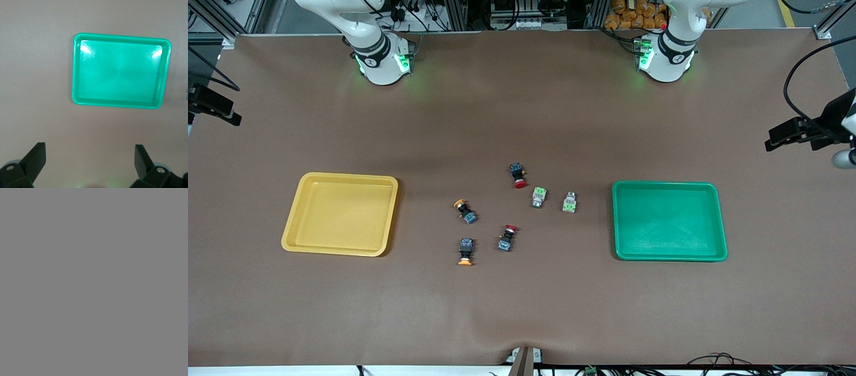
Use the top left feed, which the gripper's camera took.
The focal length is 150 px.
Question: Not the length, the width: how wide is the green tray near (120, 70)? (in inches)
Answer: 13.4 inches

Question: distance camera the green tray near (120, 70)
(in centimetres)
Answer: 55.9 centimetres

